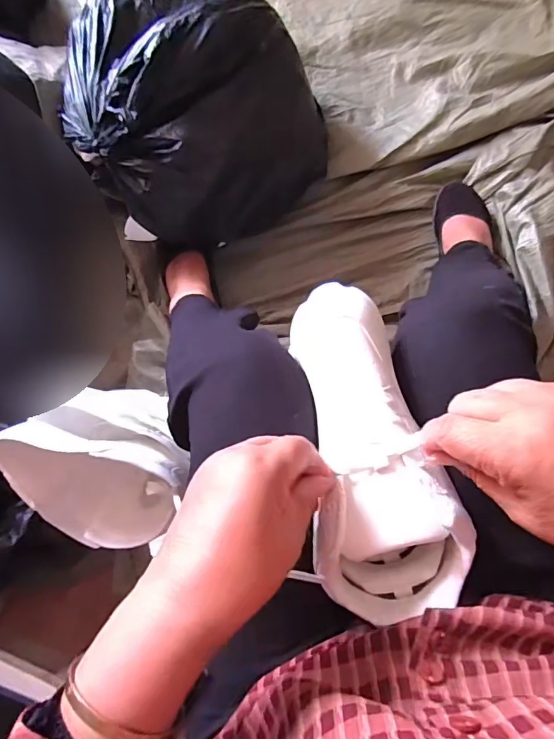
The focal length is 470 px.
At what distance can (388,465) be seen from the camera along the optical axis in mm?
315

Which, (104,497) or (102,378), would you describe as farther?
(102,378)

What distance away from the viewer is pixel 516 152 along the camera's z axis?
78.0 centimetres

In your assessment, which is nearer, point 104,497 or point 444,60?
point 104,497

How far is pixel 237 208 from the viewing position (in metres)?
0.76

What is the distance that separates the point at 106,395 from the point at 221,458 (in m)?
0.37

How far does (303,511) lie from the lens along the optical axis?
28.7 centimetres

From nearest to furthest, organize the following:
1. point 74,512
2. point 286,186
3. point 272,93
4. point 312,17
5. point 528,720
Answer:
point 528,720, point 74,512, point 272,93, point 286,186, point 312,17

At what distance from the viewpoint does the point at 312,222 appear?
814mm

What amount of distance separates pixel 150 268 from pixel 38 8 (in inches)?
23.97

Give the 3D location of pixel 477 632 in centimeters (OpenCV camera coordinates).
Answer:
(12.2, 16.1, 29.0)

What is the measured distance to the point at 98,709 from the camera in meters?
0.22

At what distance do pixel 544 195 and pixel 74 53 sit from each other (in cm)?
75.7

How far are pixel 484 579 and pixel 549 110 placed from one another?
767mm

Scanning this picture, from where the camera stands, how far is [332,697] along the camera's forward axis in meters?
0.25

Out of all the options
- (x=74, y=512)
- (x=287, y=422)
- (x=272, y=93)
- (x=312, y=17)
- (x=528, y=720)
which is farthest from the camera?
(x=312, y=17)

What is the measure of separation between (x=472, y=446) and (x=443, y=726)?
129 mm

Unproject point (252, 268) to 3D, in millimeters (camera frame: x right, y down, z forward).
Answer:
(-43, -174, 812)

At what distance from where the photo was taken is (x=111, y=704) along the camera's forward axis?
0.715ft

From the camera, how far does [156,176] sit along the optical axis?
2.227 ft

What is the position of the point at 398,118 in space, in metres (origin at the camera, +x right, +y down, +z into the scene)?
(0.216, -0.447, 0.831)

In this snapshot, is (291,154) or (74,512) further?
(291,154)

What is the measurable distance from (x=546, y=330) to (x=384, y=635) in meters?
0.61
